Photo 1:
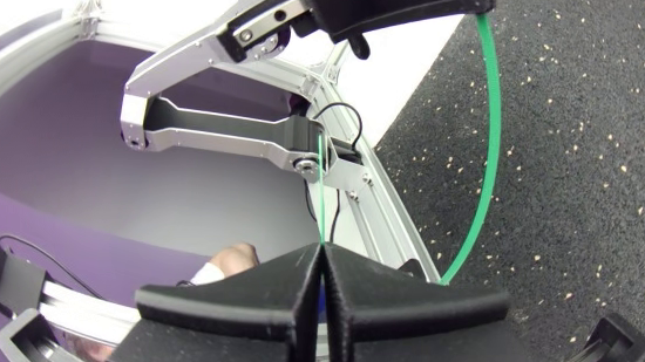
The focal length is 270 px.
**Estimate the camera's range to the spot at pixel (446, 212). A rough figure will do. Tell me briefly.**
Maybe 302 mm.

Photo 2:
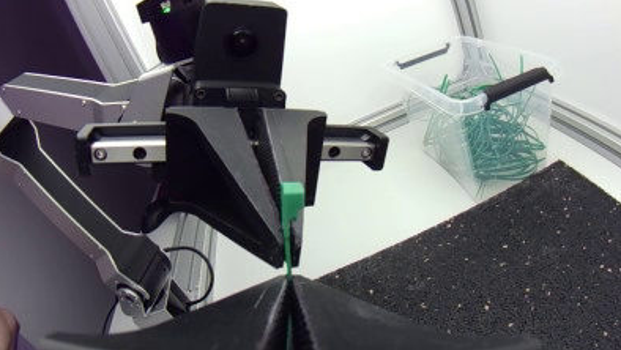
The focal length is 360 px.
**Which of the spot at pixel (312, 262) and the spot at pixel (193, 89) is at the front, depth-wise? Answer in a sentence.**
The spot at pixel (193, 89) is closer.

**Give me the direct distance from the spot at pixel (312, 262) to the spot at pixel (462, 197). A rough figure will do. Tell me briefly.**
roughly 248 mm

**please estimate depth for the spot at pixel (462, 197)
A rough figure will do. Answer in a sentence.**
That's 511 mm.

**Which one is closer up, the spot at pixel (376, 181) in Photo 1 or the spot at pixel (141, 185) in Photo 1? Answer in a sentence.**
That would be the spot at pixel (376, 181) in Photo 1.

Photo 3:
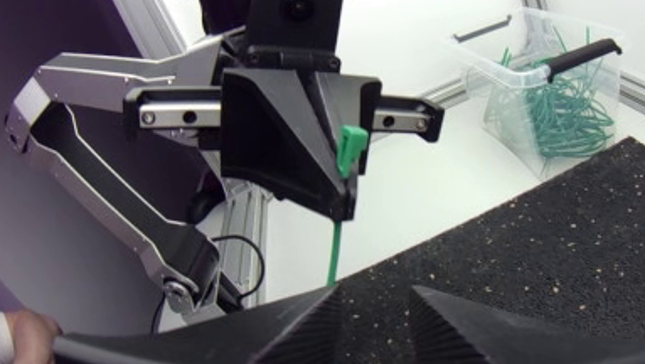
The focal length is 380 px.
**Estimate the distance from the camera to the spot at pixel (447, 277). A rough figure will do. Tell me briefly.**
Maybe 406 mm.

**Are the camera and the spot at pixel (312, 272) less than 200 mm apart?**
No

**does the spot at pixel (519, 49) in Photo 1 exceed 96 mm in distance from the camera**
Yes

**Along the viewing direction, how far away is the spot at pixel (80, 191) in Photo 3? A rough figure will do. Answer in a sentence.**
Its depth is about 366 mm.

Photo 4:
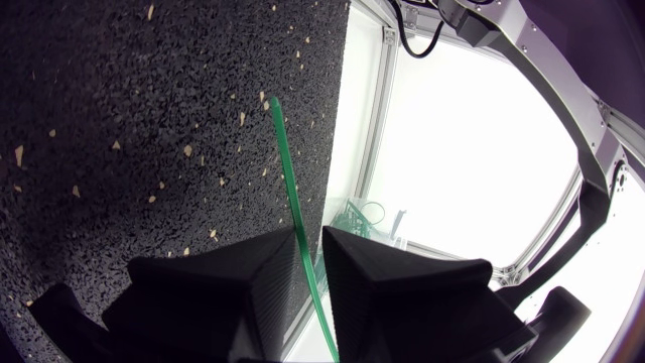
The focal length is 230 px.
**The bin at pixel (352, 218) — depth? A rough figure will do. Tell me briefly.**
Maybe 533 mm.

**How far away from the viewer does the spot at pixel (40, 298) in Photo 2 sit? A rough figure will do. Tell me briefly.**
Close to 1090 mm.

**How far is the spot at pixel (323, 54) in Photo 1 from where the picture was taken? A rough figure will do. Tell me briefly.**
Roughly 717 mm.

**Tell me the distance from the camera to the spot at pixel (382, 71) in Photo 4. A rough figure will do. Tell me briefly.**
Somewhere near 535 mm.

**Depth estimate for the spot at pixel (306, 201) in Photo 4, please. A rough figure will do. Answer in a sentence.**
The camera is 267 mm from the spot at pixel (306, 201) in Photo 4.

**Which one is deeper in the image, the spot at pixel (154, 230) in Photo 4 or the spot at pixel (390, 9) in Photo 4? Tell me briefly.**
The spot at pixel (390, 9) in Photo 4.

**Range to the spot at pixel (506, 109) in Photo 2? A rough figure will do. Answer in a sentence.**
The camera is 416 mm from the spot at pixel (506, 109) in Photo 2.

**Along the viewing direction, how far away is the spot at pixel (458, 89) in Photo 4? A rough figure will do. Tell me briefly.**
503 mm or so.

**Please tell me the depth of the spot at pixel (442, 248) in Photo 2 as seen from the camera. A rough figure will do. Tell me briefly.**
430 mm.

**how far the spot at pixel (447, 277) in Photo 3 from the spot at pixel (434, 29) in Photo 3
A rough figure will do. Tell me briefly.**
Around 531 mm, point to point.

